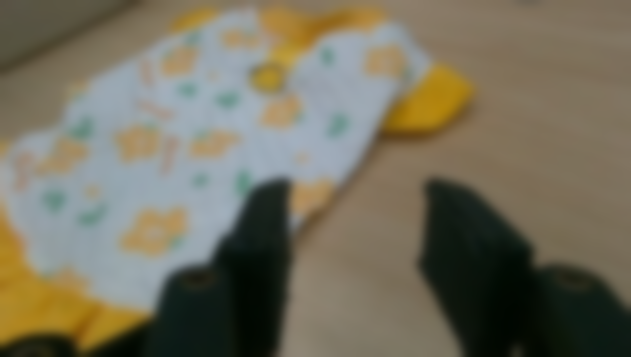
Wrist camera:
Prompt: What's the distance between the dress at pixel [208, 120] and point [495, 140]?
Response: They're about 0.161 m apart.

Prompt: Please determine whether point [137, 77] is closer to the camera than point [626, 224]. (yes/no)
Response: No.

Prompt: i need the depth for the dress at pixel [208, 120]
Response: The camera is 0.240 m from the dress at pixel [208, 120].

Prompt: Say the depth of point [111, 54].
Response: Looks like 0.334 m.

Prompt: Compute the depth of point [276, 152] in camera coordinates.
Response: About 0.217 m from the camera.

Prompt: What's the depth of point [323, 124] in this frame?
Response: Looks like 0.223 m.

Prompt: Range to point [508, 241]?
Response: Depth: 0.070 m.

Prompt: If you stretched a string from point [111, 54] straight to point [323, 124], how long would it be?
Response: 0.215 m or so.

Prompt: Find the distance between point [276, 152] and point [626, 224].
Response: They're about 0.165 m apart.

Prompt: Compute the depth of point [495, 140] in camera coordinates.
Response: The depth is 0.217 m.

